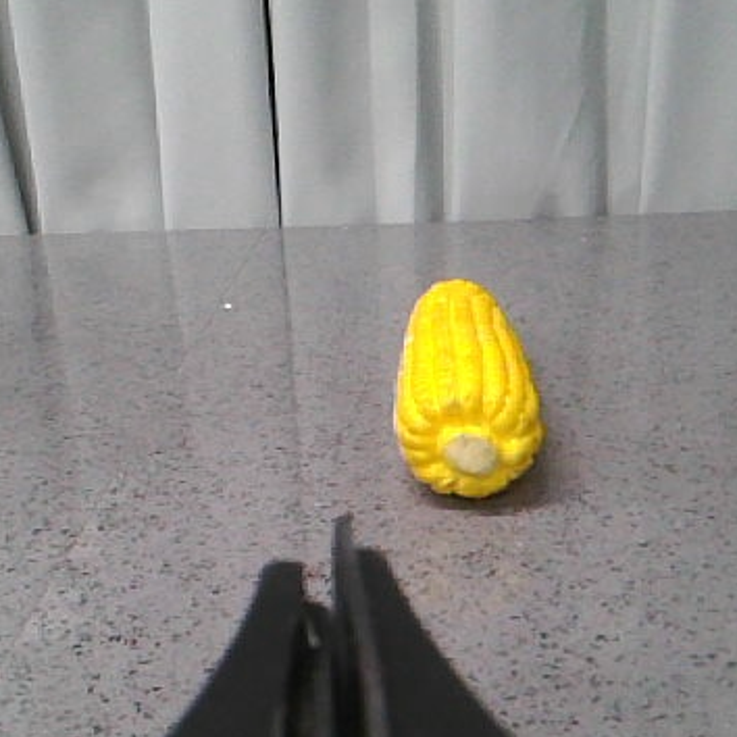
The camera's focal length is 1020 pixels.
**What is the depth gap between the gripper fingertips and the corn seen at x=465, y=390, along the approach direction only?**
222 millimeters

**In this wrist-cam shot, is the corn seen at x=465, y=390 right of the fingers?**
yes

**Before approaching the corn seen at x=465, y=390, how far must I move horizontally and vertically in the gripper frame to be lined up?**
48 millimeters to the right / 62 millimeters down

